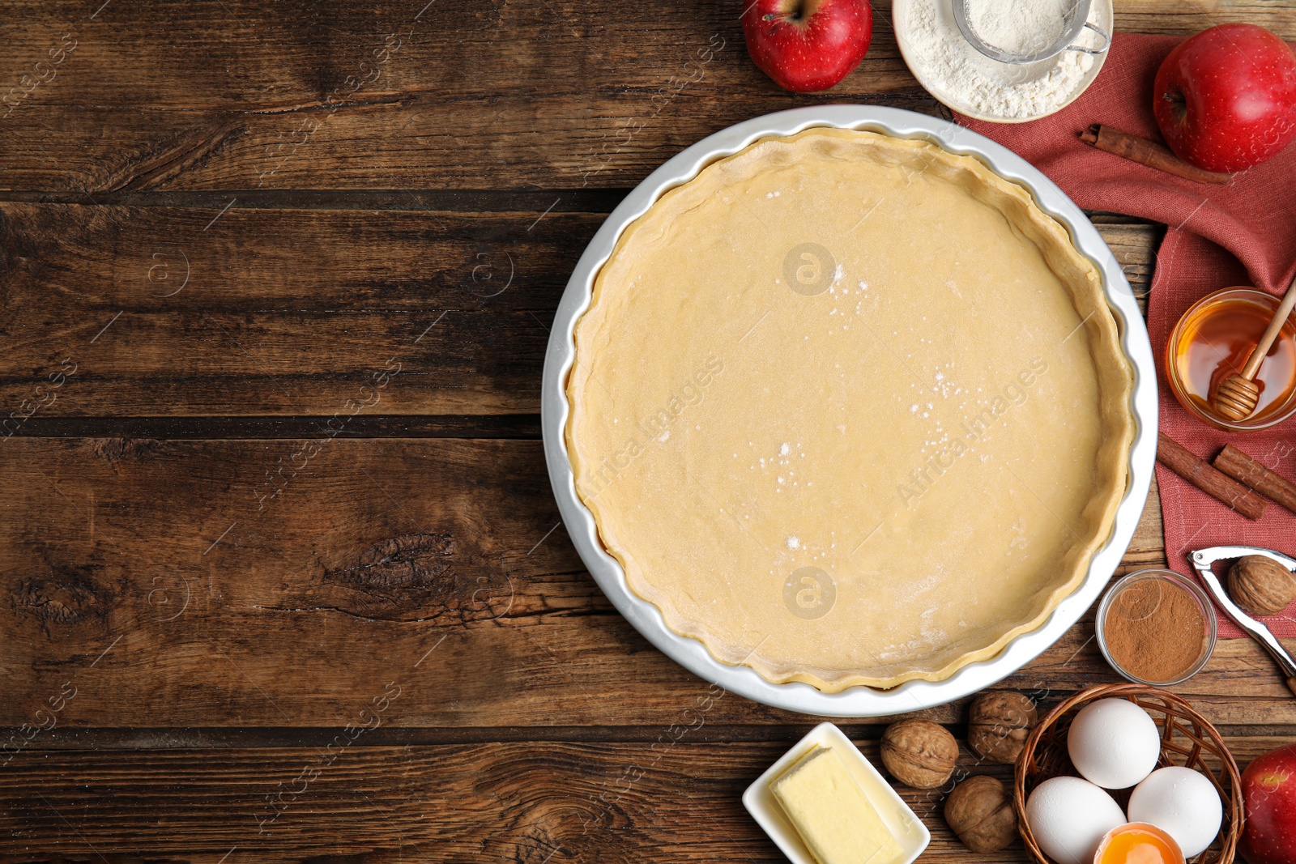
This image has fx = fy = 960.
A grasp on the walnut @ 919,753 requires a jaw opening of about four centimetres.
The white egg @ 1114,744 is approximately four centimetres in width.
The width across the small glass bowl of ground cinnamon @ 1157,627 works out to six centimetres.
